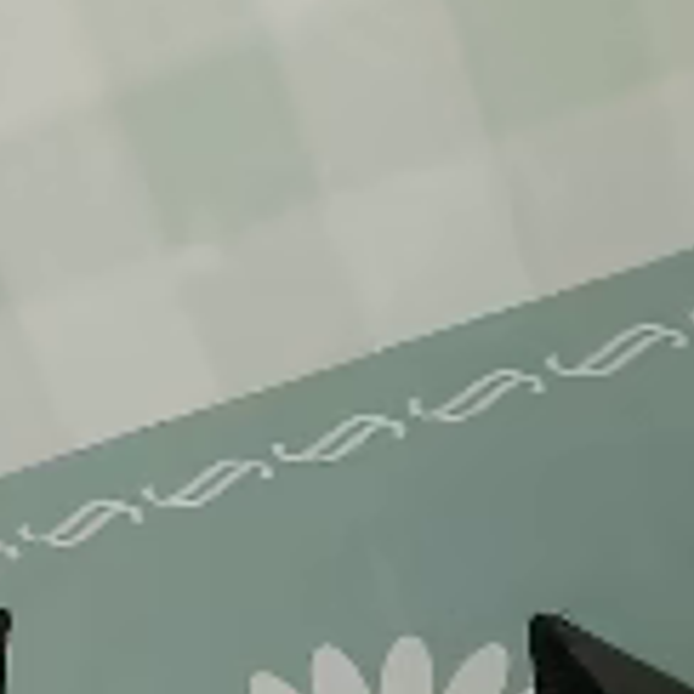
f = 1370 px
Query: the depth at pixel (x=54, y=657), in cm?
Result: 35.4 cm.
Query: How far from the camera would you say pixel (x=571, y=14) is, in cm?
Result: 31.1 cm.
Query: Let me know whether pixel (x=270, y=383) is farther from the camera than 40 cm. (Y/N)
Result: N.
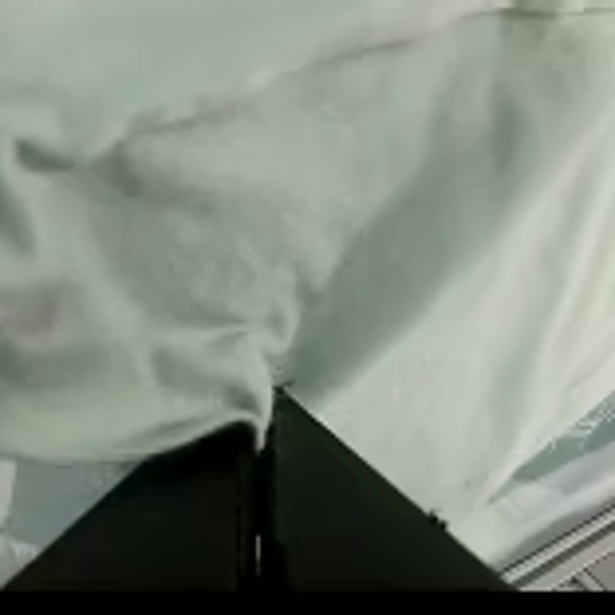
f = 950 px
Query: the depth at pixel (x=482, y=392), in cm?
Result: 24.7 cm.
Query: How far from the camera would you say pixel (x=482, y=435) is, in cm?
Result: 26.2 cm.
Query: Let me know whether pixel (x=309, y=356) is farther from the camera than 30 cm. (Y/N)
Result: N.
